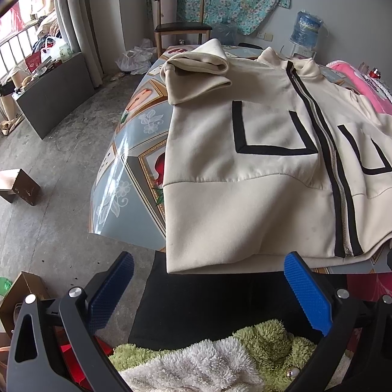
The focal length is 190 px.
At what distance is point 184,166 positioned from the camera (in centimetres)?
20.7

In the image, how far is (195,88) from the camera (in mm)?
263

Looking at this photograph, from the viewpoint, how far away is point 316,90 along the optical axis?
316mm

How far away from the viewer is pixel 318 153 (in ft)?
0.69

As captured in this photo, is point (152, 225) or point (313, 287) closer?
point (313, 287)

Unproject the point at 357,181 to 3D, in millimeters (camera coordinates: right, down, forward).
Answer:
(244, -26, 202)

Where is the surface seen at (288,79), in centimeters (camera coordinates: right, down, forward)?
(21.2, -27.8, 33.3)

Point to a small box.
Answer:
(17, 187)

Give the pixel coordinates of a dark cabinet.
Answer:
(56, 90)

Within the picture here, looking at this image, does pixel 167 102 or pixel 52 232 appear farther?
pixel 52 232

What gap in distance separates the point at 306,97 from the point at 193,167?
30.8 centimetres

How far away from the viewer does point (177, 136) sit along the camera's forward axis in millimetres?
234

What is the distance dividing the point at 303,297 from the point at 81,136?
118.7cm

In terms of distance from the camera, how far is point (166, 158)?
21.5 cm

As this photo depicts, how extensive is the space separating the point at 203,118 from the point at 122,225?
0.18m

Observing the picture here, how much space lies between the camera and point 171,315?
0.653ft

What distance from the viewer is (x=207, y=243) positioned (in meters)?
0.17

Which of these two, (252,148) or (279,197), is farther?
(252,148)

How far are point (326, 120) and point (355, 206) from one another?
0.18m
